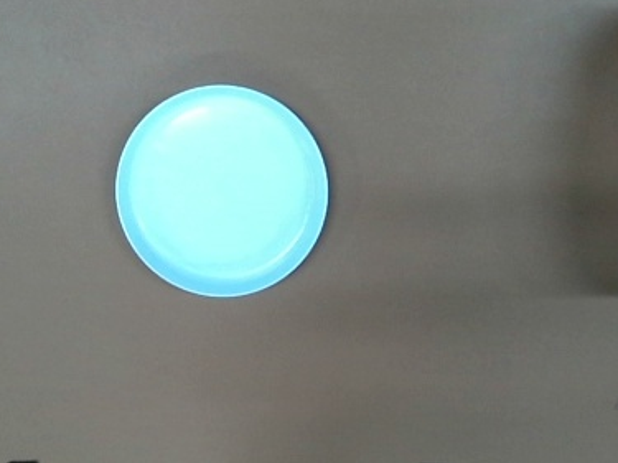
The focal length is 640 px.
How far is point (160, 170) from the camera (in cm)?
56.9
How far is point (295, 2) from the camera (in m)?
0.54
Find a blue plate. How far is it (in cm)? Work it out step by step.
Pixel: (221, 190)
Endpoints: (222, 84), (222, 297)
Apparent size = 297 - 84 = 213 px
Real size ≈ 18.6 cm
Distance = focal length · real size / apparent size = 640 · 18.6 / 213 = 55.9 cm
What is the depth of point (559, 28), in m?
0.55
